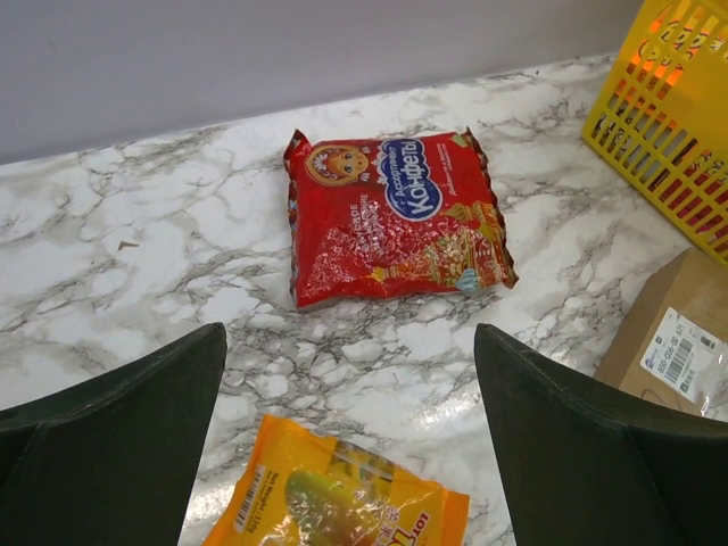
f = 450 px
| sideways move to the red snack bag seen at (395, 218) | Right 3.6 centimetres. |
| forward distance from fingertips along the approach axis to the red snack bag | 26.2 centimetres. |
